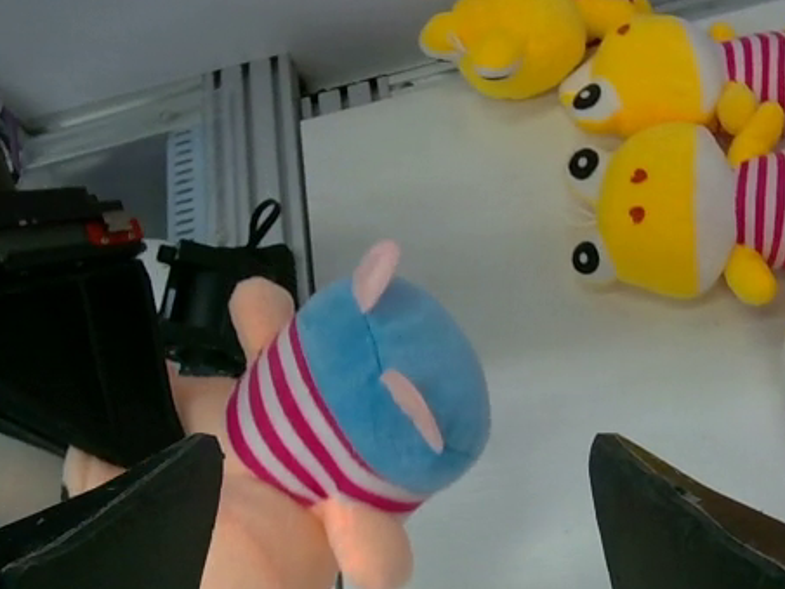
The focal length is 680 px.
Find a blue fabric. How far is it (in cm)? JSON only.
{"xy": [408, 336], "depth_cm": 23.6}
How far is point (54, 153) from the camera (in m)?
0.676
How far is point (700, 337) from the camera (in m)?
0.494
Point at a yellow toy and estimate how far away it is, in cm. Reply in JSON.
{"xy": [516, 32], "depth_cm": 51.0}
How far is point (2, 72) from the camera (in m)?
0.623
